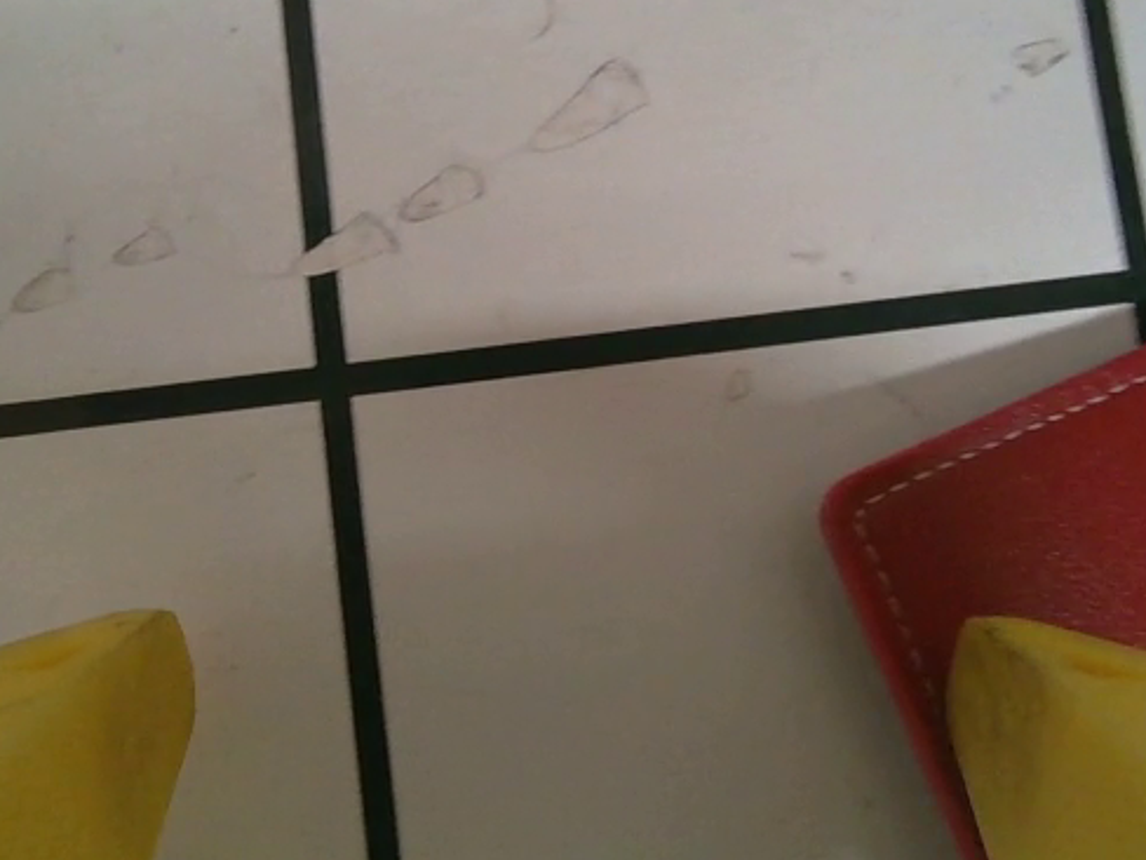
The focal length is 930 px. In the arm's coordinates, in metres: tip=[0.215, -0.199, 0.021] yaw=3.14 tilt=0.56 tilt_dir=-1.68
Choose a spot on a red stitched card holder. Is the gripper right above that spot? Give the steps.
Red stitched card holder: at (1128, 506)
Where the gripper would land: (561, 626)
Error right in the picture ≈ 0.061 m
Error up in the picture ≈ 0.014 m
Picture right, in the arm's axes = (cos(yaw), sin(yaw)) = (cos(3.14), sin(3.14)) = (-1.000, 0.002)
Picture up, in the arm's axes = (-sin(yaw), cos(yaw)) = (-0.002, -1.000)
Move = error right * picture right + error up * picture up = 0.061 * (-1.000, 0.002) + 0.014 * (-0.002, -1.000) = (-0.061, -0.014) m
New position = tip + move = (0.215, -0.199) + (-0.061, -0.014) = (0.154, -0.213) m
Length of the move = sqrt((-0.061)^2 + (-0.014)^2) = 0.063 m
Lined up (within 0.02 m)? 0.063 >= 0.02, so no
